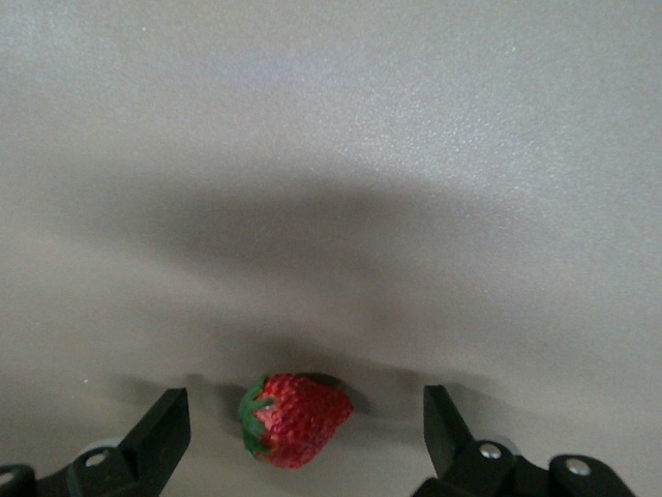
Measured from the fingertips, the strawberry @ <291, 414> is 29 millimetres away.
